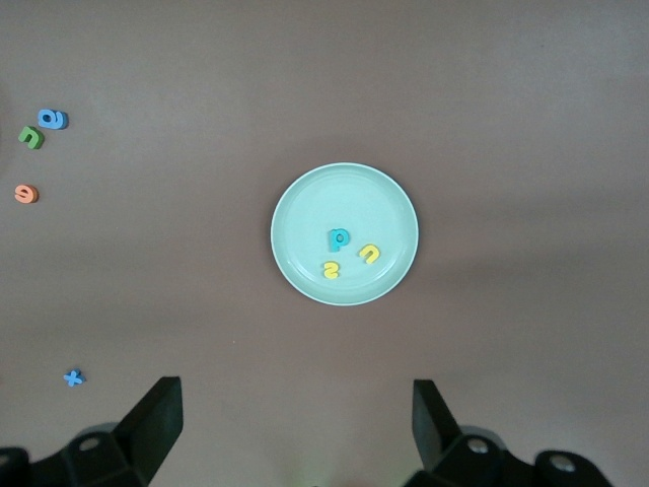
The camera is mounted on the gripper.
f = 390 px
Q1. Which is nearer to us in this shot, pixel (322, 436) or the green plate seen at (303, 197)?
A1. The green plate seen at (303, 197).

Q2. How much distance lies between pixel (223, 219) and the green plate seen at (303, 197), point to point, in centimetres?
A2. I get 12.0 centimetres.

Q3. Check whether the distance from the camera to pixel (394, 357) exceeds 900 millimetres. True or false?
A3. False.

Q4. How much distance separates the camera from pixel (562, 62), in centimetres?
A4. About 48.8 centimetres from the camera.

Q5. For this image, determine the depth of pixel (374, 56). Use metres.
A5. I'd say 0.493 metres.

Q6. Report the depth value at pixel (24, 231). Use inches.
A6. The camera is 22.4 inches from pixel (24, 231).

